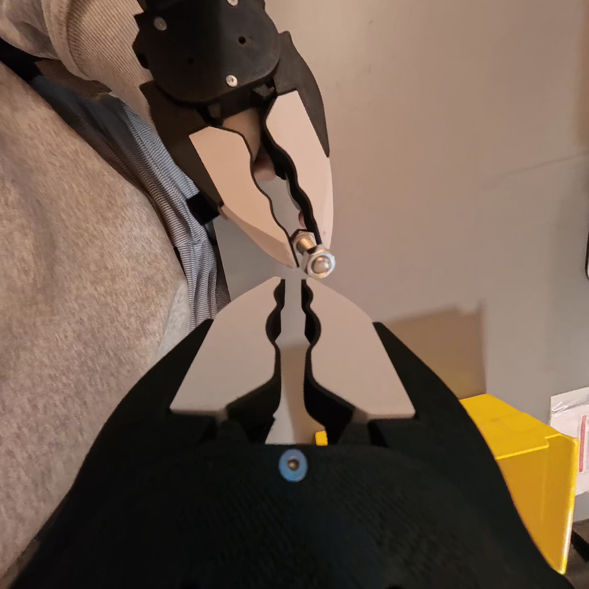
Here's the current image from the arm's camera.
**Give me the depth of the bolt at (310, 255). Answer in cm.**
14.1 centimeters

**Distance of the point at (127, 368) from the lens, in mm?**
226 millimeters

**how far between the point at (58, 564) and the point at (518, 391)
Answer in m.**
0.515 meters

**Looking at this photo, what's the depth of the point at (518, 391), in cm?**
37.5 centimeters

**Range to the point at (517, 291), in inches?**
13.3 inches

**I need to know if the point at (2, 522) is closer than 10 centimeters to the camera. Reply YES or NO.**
NO

